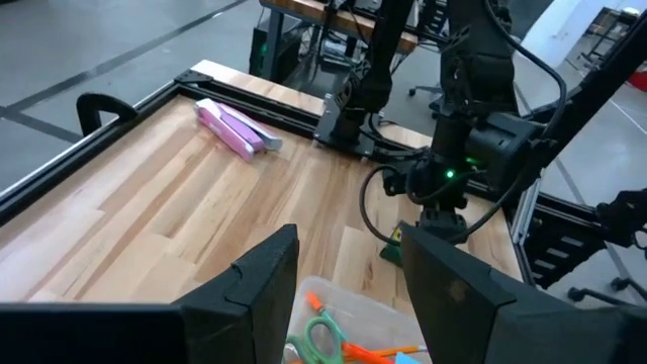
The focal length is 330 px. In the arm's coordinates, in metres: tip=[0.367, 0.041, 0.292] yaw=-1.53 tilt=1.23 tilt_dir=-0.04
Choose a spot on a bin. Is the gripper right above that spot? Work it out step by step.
Bin: at (376, 322)
Going straight down, the gripper lands: below the image
Error right in the image ~ 0.132 m
Error up in the image ~ 0.140 m
Image right, in the arm's axes = (cos(yaw), sin(yaw)) = (cos(-1.53), sin(-1.53)) = (0.041, -0.999)
Image up, in the arm's axes = (-sin(yaw), cos(yaw)) = (0.999, 0.041)
Move = error right * image right + error up * image up = 0.132 * (0.041, -0.999) + 0.140 * (0.999, 0.041) = (0.145, -0.126) m
New position = tip + move = (0.367, 0.041) + (0.145, -0.126) = (0.512, -0.085) m
Length of the move = sqrt(0.145**2 + (-0.126)**2) = 0.192 m
Lined up (within 0.02 m)? 0.192 >= 0.02, so no
